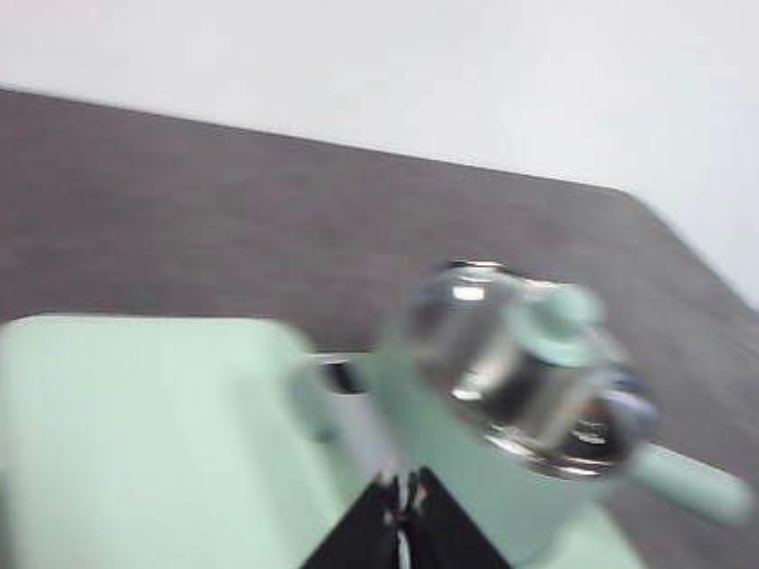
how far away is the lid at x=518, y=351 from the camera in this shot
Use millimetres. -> 435
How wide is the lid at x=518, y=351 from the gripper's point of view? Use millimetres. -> 147
